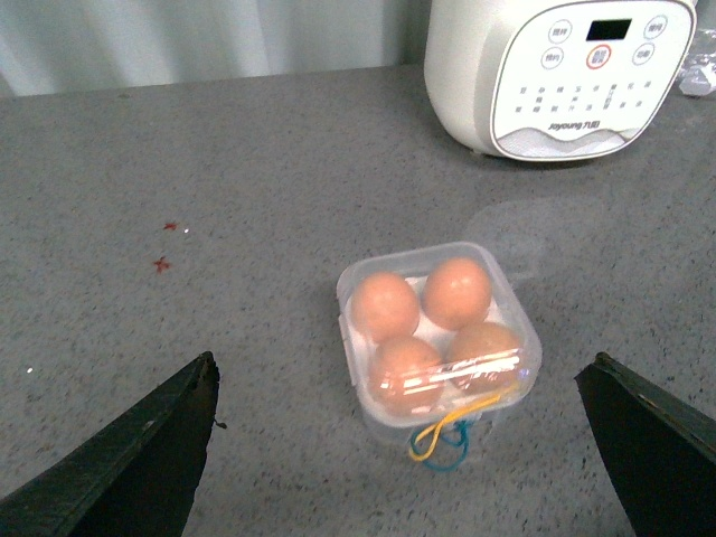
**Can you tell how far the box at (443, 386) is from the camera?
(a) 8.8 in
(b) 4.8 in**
a

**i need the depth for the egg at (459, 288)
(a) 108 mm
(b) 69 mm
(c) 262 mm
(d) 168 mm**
c

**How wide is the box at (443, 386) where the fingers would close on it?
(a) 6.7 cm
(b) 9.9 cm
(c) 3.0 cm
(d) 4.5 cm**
b

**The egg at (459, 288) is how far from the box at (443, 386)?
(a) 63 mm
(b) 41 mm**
a

